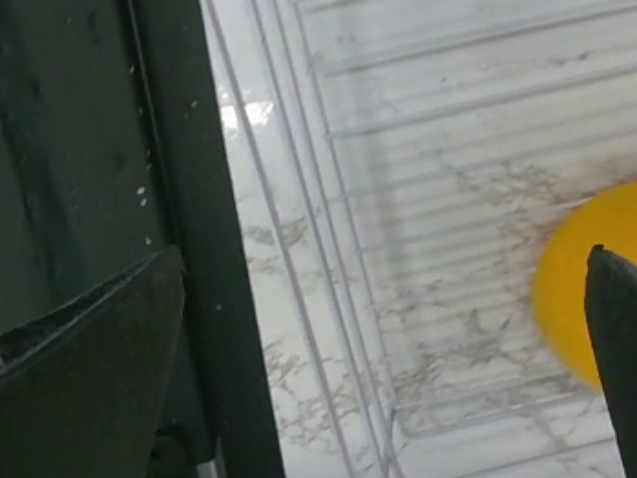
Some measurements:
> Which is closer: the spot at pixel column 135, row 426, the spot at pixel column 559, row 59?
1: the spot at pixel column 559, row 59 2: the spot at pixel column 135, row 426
2
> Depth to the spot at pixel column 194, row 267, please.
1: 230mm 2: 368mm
2
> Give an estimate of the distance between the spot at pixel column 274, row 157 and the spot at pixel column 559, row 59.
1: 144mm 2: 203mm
1
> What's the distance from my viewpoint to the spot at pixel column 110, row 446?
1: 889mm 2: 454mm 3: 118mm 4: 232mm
3
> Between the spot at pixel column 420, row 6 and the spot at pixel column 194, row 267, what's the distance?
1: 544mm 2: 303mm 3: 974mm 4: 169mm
4
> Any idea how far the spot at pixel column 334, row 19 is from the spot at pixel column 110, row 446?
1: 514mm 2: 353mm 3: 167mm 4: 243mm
4
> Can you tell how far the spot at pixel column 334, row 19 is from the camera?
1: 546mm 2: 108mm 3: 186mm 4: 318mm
4
